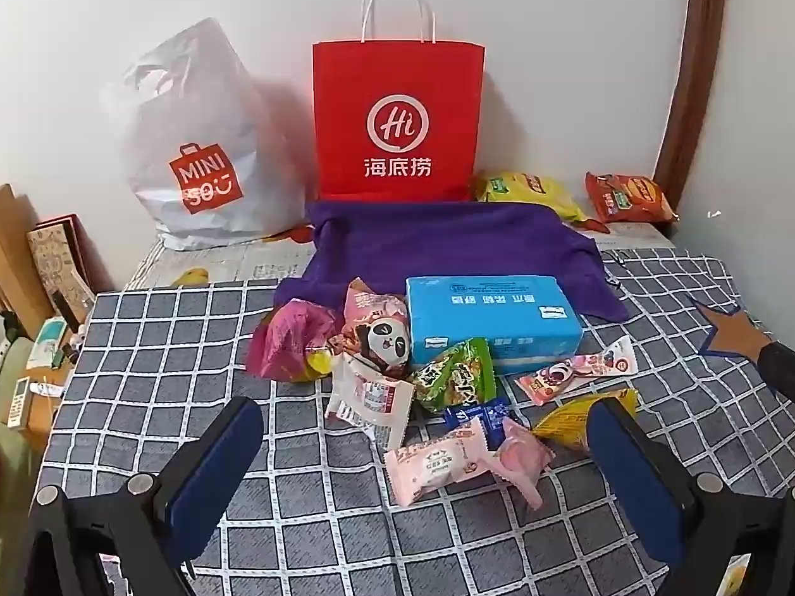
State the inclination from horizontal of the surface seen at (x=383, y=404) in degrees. 67
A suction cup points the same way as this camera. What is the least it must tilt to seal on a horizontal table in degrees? 50
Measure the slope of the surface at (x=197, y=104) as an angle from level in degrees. 75
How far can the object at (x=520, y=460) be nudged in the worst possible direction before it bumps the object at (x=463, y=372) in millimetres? 26
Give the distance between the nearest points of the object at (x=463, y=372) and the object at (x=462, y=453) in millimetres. 19
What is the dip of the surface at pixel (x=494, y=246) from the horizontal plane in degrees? 1
